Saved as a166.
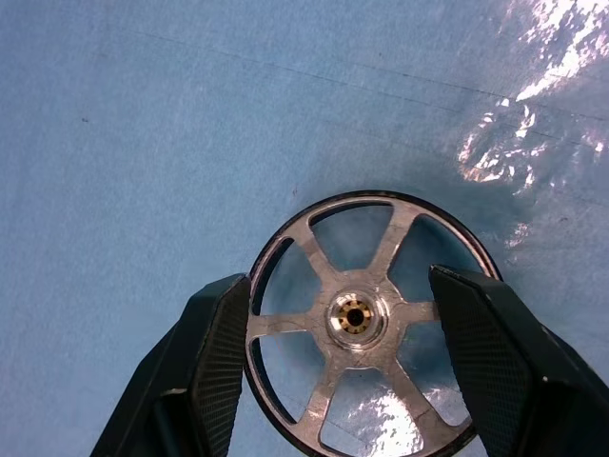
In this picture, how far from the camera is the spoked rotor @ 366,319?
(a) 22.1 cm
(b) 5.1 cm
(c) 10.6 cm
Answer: c
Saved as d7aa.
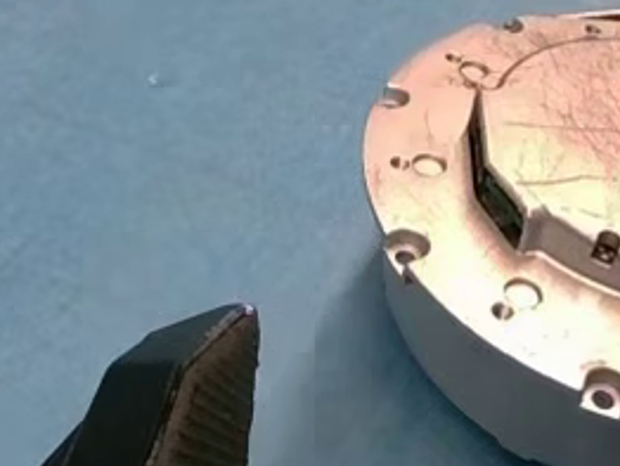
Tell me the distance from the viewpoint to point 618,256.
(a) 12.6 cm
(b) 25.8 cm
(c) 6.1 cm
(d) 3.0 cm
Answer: a
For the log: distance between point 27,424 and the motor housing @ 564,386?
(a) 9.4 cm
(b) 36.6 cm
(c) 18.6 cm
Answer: a
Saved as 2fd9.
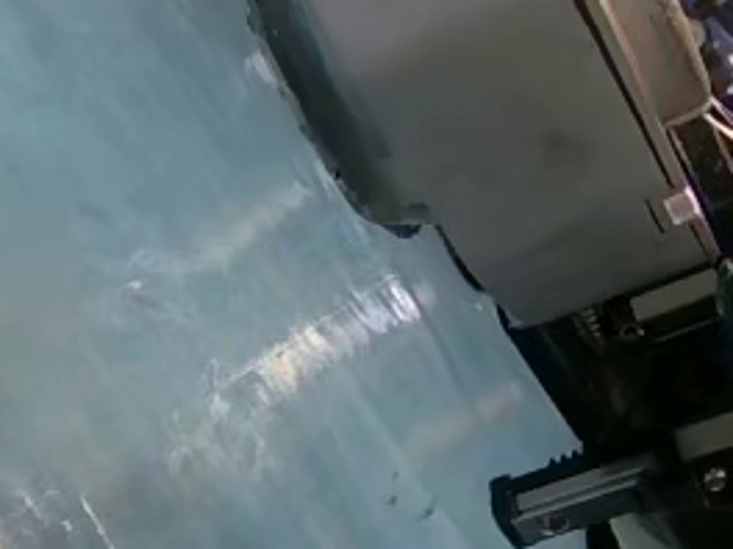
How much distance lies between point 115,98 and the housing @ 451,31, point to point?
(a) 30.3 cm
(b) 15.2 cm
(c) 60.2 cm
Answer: a
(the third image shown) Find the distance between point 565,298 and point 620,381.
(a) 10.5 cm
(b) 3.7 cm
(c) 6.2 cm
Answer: c
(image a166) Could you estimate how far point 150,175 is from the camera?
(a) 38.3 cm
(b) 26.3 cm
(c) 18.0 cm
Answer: c
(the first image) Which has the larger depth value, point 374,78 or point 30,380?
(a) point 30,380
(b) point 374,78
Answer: a
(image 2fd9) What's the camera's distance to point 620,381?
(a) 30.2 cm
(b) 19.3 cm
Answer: b
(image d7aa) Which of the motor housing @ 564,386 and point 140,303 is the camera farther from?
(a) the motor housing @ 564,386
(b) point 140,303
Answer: b
